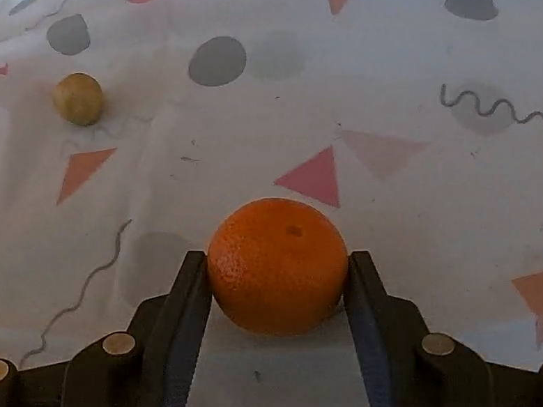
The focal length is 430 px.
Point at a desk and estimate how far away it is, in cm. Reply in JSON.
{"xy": [425, 107], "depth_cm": 17.3}
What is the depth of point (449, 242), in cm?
13.3
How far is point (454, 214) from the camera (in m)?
0.140
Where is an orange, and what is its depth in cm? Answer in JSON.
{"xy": [278, 266], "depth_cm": 10.0}
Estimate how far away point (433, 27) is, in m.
0.201
